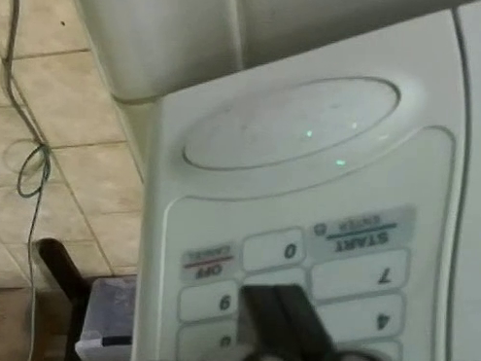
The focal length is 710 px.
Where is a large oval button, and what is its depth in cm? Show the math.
Location: (286, 124)
Opposite edges: (185, 147), (398, 99)
Apparent size = √((398 − 185)² + (147 − 99)²) = 218 px
Real size ≈ 6.3 cm
Distance from the camera = focal length × real size ÷ apparent size = 710 × 6.3 ÷ 218 = 20.5 cm
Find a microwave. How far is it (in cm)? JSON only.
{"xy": [480, 170], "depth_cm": 17.7}
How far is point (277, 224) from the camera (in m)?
0.196
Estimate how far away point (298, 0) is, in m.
0.226
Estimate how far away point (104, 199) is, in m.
2.048
